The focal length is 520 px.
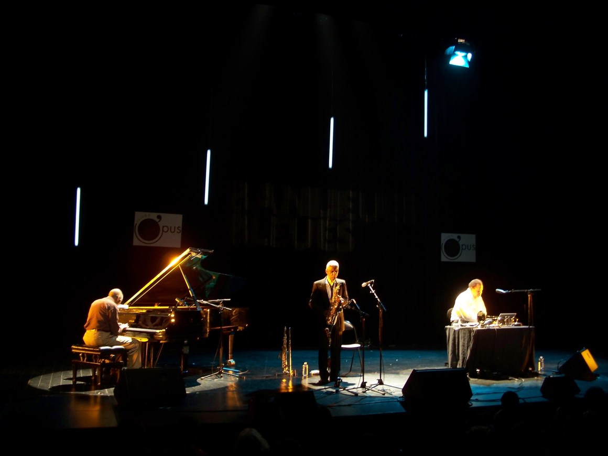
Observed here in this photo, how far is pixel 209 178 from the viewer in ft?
34.7

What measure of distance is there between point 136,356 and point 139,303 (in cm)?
180

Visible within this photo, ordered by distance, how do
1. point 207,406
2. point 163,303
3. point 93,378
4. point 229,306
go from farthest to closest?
1. point 229,306
2. point 163,303
3. point 93,378
4. point 207,406

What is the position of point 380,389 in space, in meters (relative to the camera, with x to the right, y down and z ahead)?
(0.91, 1.92, 6.19)

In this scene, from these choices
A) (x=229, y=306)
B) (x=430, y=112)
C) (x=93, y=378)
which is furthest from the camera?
(x=430, y=112)

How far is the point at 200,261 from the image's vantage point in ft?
24.7

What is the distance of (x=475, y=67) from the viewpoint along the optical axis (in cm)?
1134

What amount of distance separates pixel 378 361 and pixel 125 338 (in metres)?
4.31

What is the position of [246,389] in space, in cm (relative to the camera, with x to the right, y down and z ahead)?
(-70, 196, 632)

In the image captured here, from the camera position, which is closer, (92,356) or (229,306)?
(92,356)

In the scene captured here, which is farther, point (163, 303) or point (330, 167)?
point (330, 167)

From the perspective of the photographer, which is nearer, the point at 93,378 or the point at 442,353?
the point at 93,378

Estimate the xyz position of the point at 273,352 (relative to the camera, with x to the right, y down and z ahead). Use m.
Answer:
(-0.59, 2.42, 10.09)

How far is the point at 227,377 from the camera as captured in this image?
285 inches

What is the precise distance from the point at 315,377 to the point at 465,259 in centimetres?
653

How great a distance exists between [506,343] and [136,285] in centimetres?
671

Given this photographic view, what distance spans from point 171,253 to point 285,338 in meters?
3.66

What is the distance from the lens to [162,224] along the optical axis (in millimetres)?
10188

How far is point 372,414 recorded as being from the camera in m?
4.75

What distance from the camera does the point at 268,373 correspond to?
7.56m

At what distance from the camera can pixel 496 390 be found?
20.2ft

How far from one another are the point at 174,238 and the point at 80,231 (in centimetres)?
172

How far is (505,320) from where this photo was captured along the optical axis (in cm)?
728
